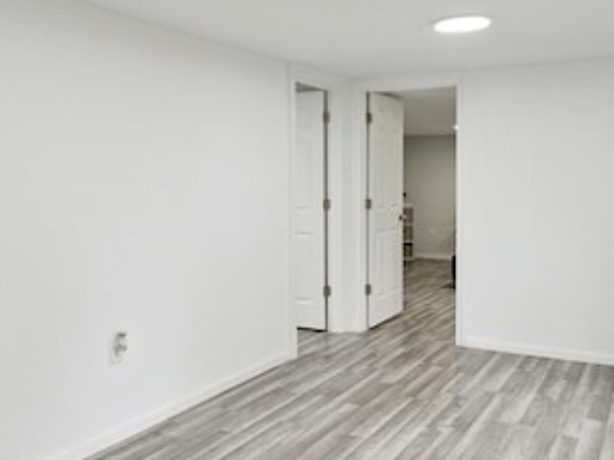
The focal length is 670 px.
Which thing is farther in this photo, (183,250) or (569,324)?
(569,324)

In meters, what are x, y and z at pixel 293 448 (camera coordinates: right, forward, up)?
(-0.07, 3.50, -1.12)

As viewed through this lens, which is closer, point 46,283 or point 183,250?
point 46,283

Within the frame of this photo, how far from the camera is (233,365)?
4586 millimetres

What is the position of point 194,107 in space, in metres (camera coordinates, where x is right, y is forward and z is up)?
(-0.71, 4.12, 0.77)

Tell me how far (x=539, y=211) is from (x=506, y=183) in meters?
0.34

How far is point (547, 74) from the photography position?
520cm

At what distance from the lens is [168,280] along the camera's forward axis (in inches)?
155

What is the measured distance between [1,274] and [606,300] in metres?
4.24

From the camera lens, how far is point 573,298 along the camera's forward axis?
523 cm

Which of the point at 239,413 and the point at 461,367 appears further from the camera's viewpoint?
the point at 461,367

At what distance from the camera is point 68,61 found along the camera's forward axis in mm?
3203

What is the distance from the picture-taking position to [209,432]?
146 inches

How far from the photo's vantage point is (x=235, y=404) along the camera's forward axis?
417cm

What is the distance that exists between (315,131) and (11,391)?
12.0ft

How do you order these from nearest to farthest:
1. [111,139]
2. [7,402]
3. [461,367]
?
[7,402]
[111,139]
[461,367]

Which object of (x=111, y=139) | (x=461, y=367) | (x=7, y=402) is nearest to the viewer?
(x=7, y=402)

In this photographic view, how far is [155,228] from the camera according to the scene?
12.6 feet

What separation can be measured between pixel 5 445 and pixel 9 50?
1.76 m

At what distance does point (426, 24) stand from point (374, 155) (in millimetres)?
2386

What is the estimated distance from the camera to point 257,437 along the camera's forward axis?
12.0ft

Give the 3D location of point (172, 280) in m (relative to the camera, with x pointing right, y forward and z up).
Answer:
(-0.81, 3.99, -0.30)

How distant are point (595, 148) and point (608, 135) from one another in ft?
0.43
